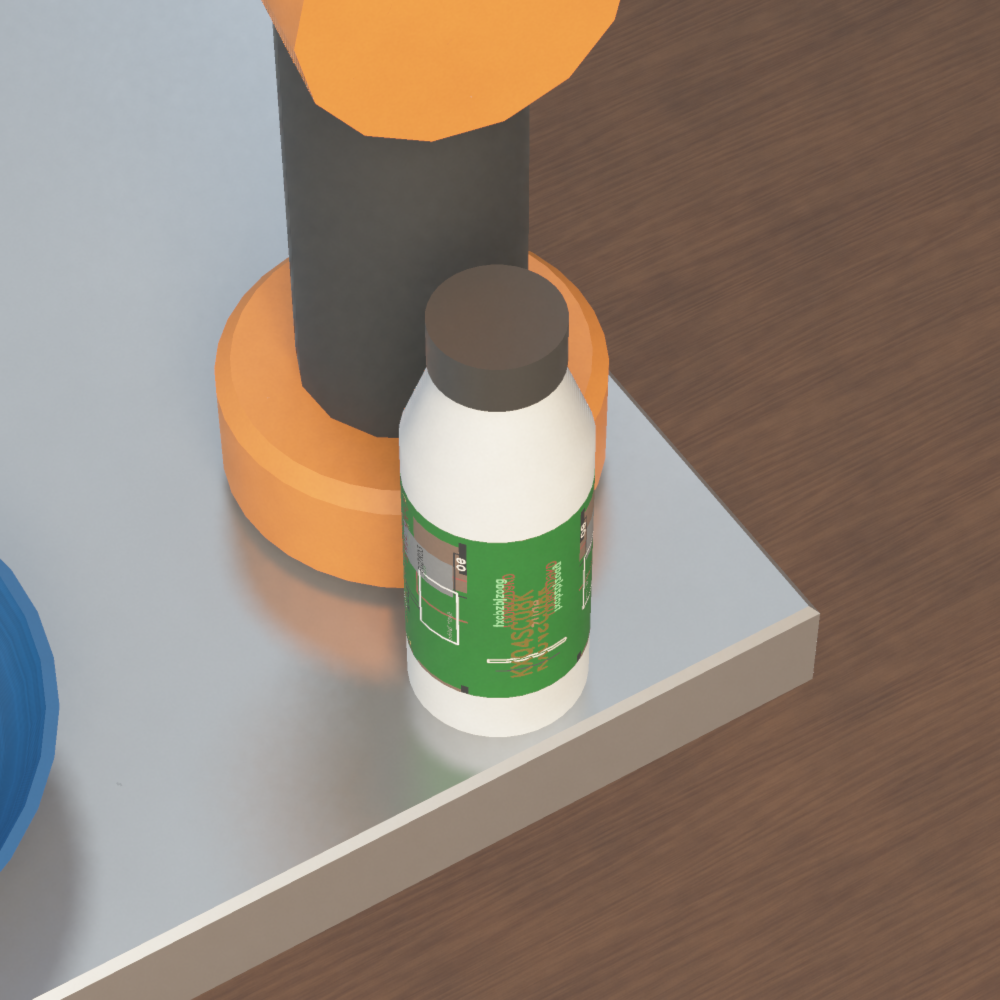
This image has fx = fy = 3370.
By my estimate, point (505, 631) is 0.746 metres from the camera.
The estimated distance from the bottle @ (497, 507) to point (542, 429) is 0.020 metres.
Point (543, 447) lies at a distance from point (483, 623) of about 0.053 metres.
Seen from the camera, of point (541, 105) and the bottle @ (497, 507) the further one is point (541, 105).
